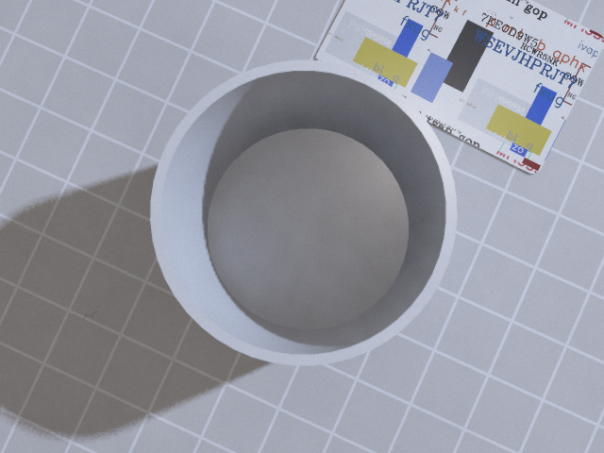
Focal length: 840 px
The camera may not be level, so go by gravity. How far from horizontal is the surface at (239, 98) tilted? 88 deg
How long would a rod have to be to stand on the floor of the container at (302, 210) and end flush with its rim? 64 mm
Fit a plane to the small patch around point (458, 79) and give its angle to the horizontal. 0 deg
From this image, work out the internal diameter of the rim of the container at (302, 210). 74 mm
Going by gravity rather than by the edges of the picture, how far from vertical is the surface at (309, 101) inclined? 3 deg
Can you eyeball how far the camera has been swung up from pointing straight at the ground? 4 deg
